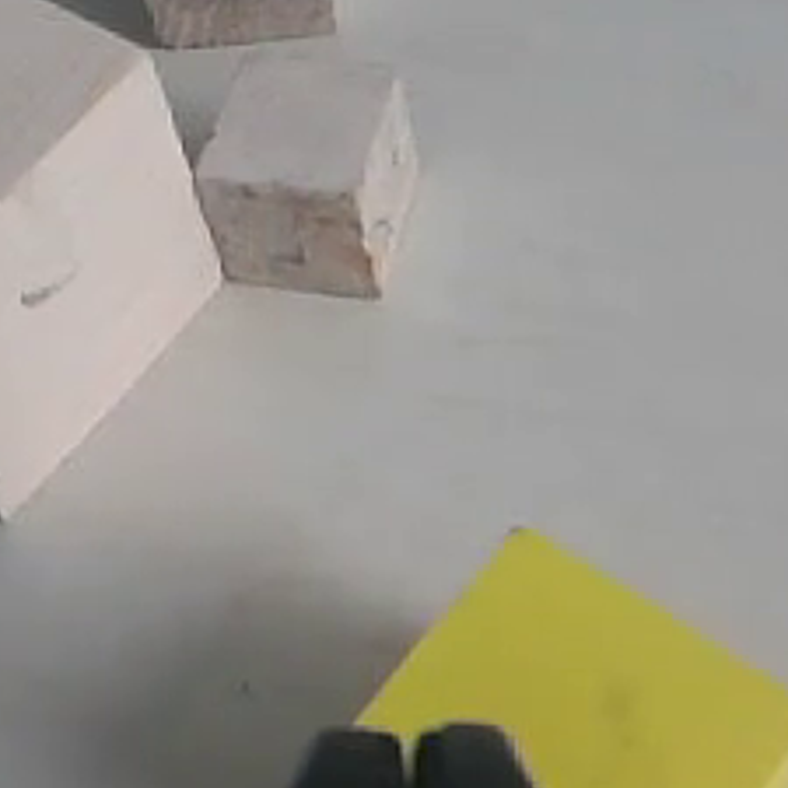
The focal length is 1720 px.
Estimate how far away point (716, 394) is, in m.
0.381
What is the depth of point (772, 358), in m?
0.384
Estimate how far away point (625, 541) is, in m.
0.365
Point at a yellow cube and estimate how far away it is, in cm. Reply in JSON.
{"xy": [667, 758], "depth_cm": 27.5}
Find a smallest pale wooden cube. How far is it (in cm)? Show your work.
Location: (309, 173)
Opposite edges: (292, 289), (324, 53)
Size in the image = √((324 − 292)² + (289 − 53)²) = 238 px
Physical size ≈ 5.6 cm
Depth = focal length × physical size / size in the image = 1720 × 5.6 / 238 = 40.5 cm
